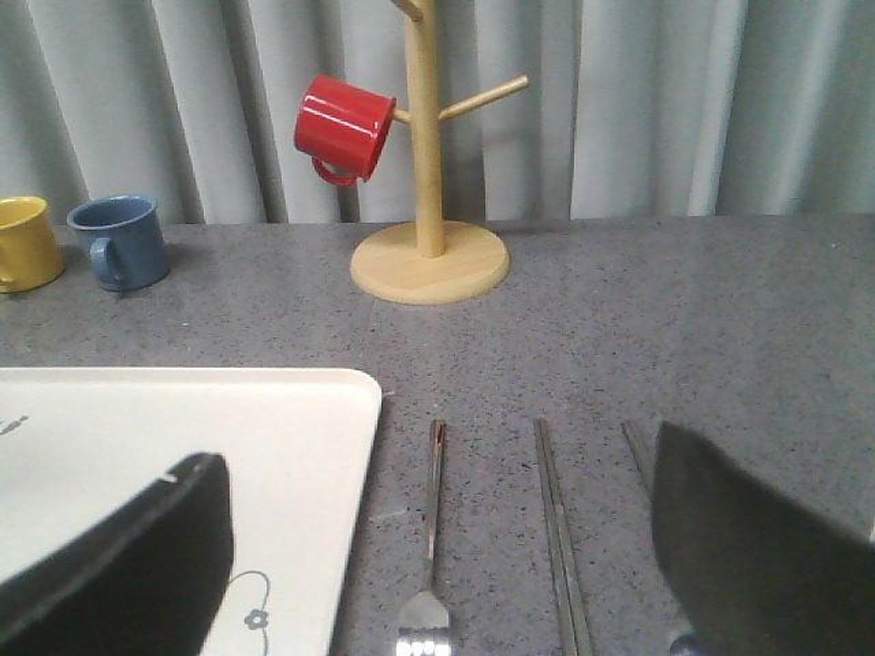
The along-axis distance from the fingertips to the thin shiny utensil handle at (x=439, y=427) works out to 11in.
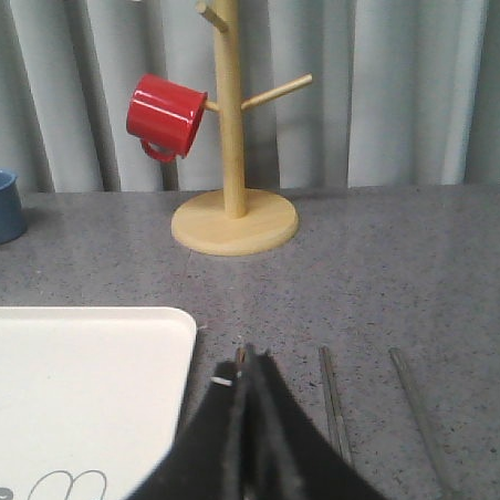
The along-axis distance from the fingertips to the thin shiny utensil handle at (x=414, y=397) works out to 9in.
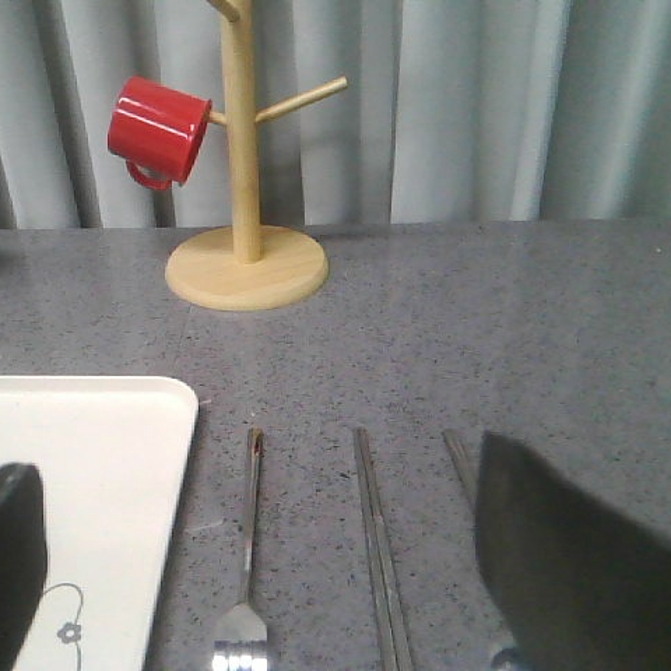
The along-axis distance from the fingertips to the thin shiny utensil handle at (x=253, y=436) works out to 11in.
